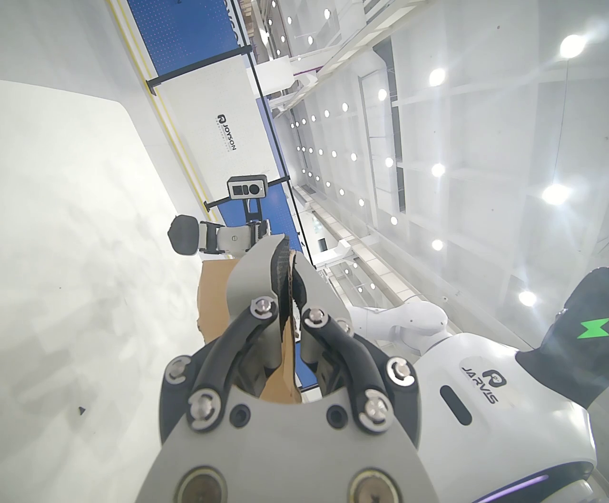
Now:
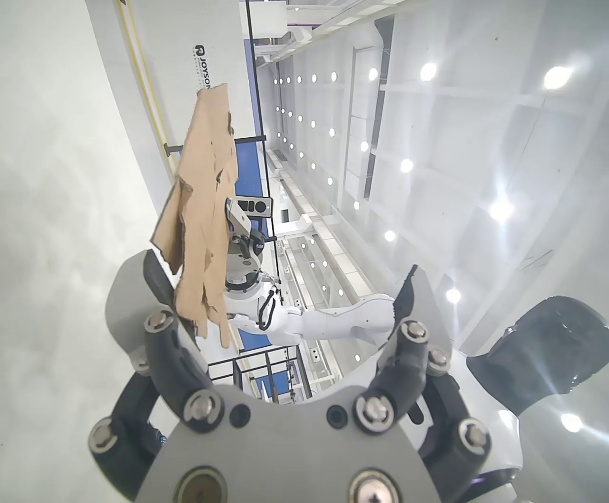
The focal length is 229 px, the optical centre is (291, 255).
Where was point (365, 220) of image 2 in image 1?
[406, 234]
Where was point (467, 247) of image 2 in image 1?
[529, 240]
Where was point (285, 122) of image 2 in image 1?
[308, 159]
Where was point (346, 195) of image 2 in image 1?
[380, 212]
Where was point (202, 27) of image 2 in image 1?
[220, 99]
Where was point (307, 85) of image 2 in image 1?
[321, 121]
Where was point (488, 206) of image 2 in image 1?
[540, 192]
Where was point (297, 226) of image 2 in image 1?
[336, 252]
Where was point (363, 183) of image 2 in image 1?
[396, 197]
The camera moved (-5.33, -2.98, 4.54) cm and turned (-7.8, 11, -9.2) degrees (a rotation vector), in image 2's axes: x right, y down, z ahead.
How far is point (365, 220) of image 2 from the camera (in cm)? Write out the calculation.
Same point in image 1: (406, 234)
Lens distortion: small
Corrected for the turn = (406, 234) rotated by (7.8, -11, 9.2) degrees = (361, 219)
Parallax in x = 361 - 365 = -4 px, too small to triangulate
Depth ≈ 580.3 cm
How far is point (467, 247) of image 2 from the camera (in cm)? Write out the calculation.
Same point in image 1: (529, 240)
Lens distortion: too large to triangulate
Depth ≈ 373.3 cm
